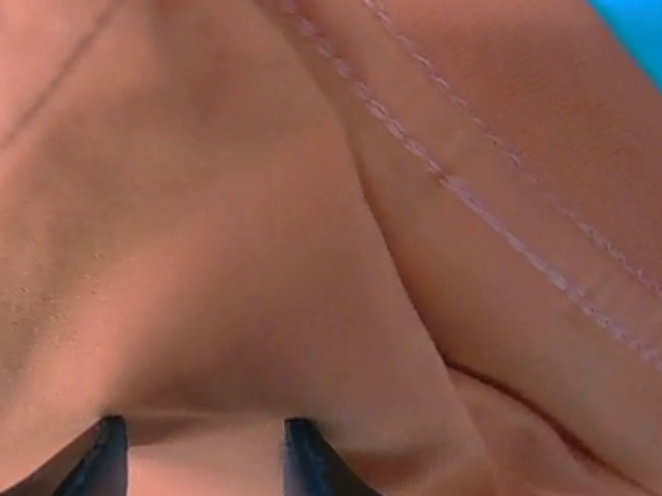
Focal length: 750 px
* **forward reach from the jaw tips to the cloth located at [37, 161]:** 1.3 cm.
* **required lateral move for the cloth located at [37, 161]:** Left.
